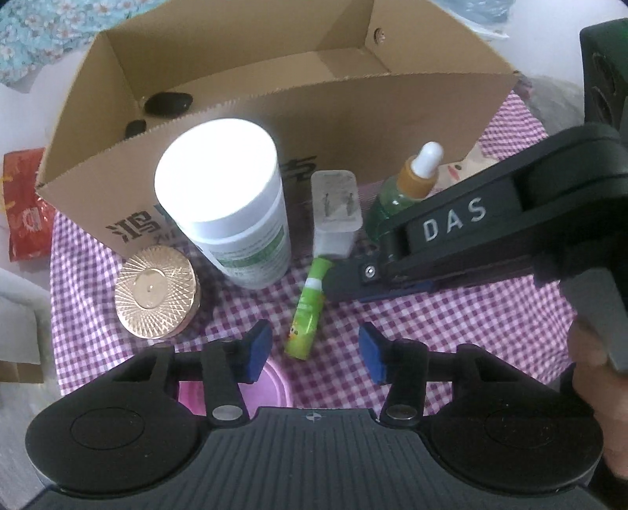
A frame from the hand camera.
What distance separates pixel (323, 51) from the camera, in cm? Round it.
26 cm
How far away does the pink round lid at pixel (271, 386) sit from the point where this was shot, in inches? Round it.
6 in
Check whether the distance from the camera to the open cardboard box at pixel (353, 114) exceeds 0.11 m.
yes
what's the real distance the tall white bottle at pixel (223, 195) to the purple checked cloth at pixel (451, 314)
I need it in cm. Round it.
17 cm
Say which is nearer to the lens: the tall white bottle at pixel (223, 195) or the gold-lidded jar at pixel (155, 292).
the tall white bottle
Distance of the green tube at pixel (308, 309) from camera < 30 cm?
yes
